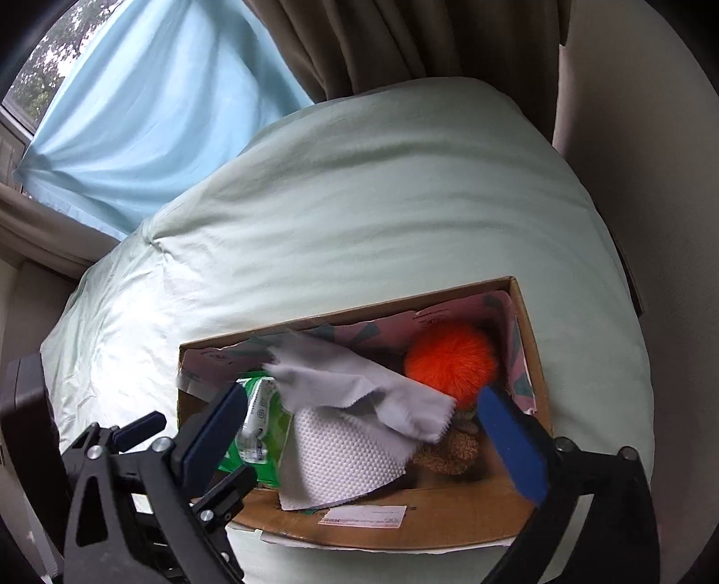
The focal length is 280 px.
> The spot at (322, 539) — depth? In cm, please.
Depth: 13.4 cm.
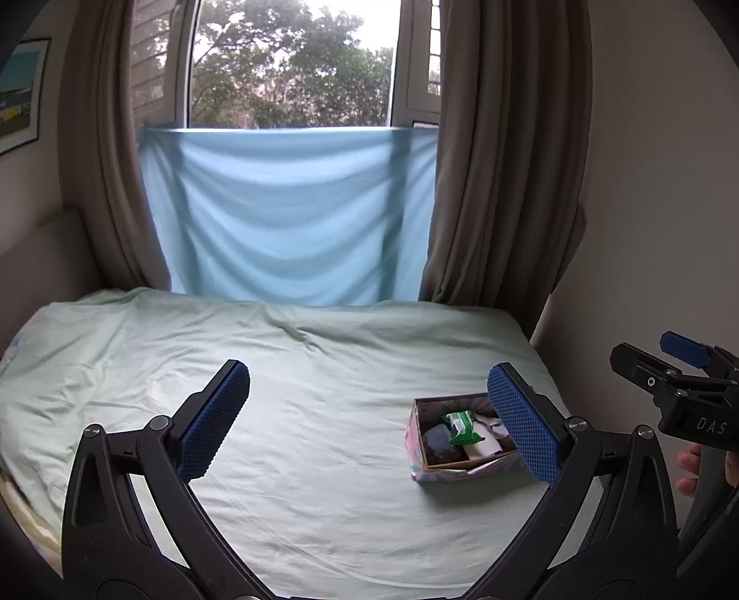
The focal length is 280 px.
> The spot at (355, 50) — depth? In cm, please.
Depth: 79.6 cm.
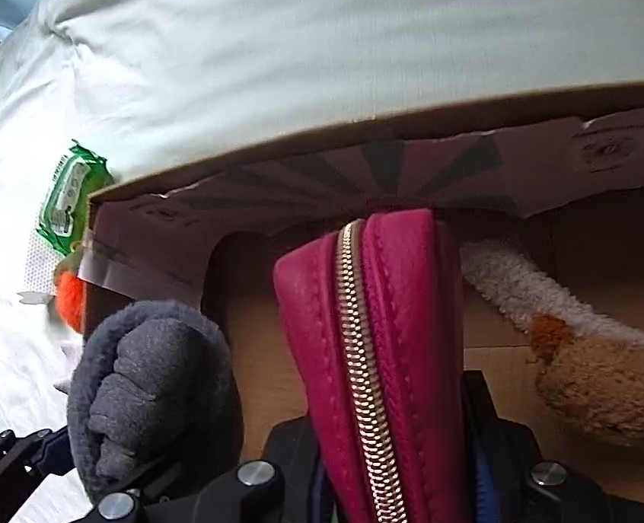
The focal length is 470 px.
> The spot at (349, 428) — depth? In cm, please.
Depth: 8.1 cm.
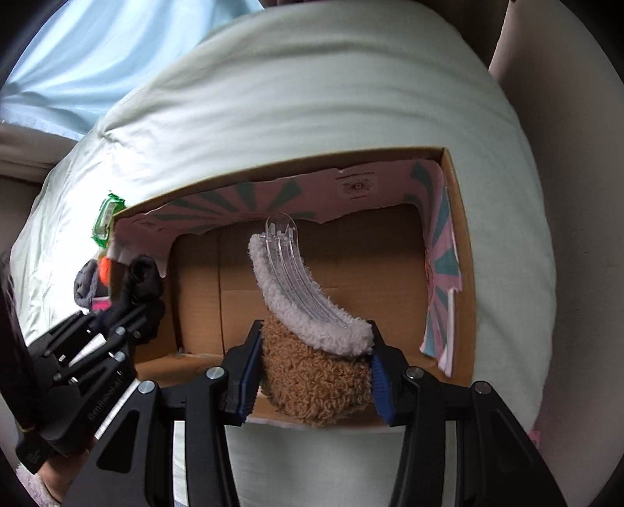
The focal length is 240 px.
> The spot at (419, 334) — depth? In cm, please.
Depth: 18.6 cm.
